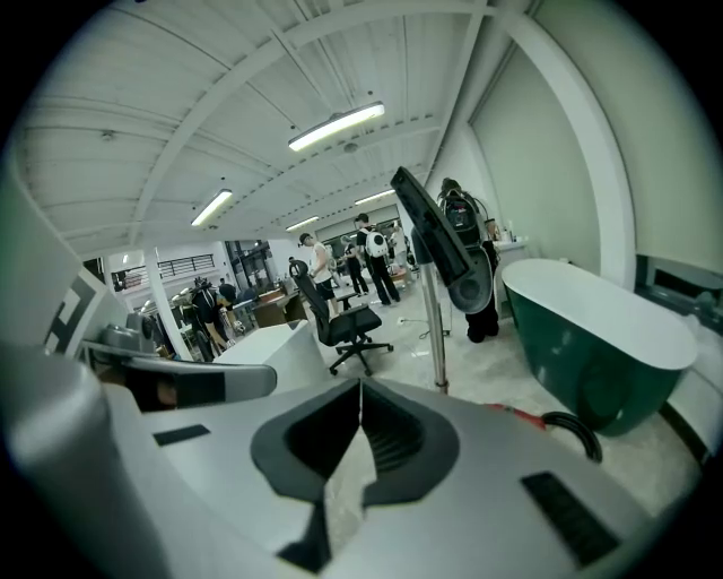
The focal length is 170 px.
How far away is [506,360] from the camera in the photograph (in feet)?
3.341

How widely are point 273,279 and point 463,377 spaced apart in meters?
4.599

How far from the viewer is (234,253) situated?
4.169 metres

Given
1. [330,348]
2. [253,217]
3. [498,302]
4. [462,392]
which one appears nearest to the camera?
[462,392]

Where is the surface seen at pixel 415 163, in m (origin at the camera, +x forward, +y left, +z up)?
(3.503, -1.270, 3.139)

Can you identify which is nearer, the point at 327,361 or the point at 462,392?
the point at 462,392

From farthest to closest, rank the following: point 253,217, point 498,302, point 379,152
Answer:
point 253,217 > point 379,152 > point 498,302

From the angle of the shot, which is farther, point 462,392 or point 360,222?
point 360,222

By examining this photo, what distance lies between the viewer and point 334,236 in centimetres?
452.6

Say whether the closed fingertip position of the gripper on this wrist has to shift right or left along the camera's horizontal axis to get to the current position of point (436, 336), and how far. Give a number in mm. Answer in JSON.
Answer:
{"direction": "right", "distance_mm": 173}

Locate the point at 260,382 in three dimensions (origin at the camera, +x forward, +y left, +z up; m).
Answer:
(0.099, 0.071, -0.063)

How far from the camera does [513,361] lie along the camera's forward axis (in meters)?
0.979

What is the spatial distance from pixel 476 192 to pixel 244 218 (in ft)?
15.914

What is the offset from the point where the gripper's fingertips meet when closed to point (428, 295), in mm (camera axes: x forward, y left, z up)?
(232, -142, 45)

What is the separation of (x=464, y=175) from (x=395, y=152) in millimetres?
1487

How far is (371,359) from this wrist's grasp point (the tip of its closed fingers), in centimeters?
162.8

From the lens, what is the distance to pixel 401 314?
2439 millimetres

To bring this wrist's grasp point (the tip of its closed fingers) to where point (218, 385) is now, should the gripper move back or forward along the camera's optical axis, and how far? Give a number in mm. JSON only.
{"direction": "back", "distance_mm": 31}

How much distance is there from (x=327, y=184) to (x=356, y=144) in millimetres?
1868

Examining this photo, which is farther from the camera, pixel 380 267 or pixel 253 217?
pixel 253 217

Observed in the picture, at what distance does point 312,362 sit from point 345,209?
410.2 cm

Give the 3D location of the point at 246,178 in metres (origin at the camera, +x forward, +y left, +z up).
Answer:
(2.229, 1.958, 1.914)

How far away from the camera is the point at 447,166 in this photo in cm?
268.0

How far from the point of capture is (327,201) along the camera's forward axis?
421.2 centimetres

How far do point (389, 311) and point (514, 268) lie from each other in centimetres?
189.2

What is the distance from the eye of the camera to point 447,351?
138.2cm

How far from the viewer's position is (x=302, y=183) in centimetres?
311.2
